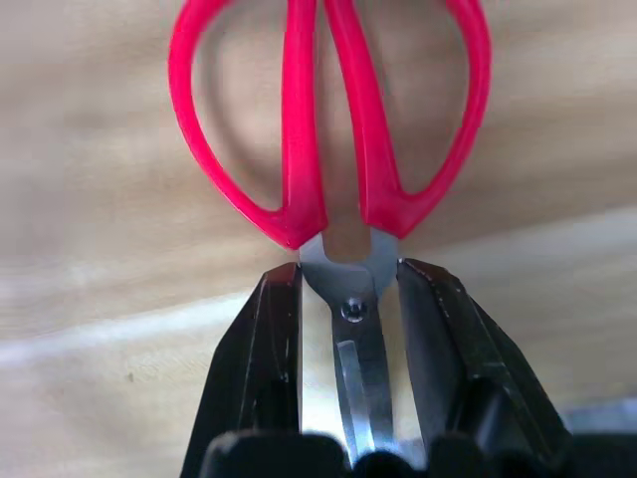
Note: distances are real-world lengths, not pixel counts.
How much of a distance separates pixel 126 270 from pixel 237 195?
1.82 inches

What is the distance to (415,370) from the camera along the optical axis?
89mm

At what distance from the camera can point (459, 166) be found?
10.4cm

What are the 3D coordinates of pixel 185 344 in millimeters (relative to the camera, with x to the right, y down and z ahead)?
(-41, 32, 122)

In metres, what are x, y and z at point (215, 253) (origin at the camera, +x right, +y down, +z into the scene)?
(-0.030, 0.003, 0.118)

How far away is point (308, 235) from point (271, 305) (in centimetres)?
3.1

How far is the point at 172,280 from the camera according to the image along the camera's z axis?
12.1 cm

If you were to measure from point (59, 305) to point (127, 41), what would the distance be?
0.087m

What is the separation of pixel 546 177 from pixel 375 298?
6.1 cm

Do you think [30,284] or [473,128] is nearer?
[473,128]

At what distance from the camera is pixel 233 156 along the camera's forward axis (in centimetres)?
11.7

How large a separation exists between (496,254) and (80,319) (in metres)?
0.129

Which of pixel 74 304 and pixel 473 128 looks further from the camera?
pixel 74 304

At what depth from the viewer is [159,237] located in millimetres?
122

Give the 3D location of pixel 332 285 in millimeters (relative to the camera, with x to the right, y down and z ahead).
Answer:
(4, 11, 105)

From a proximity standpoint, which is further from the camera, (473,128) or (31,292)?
(31,292)

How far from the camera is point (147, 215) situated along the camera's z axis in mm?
122

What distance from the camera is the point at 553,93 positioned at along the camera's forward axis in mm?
110

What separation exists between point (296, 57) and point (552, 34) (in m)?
0.074

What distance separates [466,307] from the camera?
76 millimetres

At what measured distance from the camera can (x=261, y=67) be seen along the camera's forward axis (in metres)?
0.116
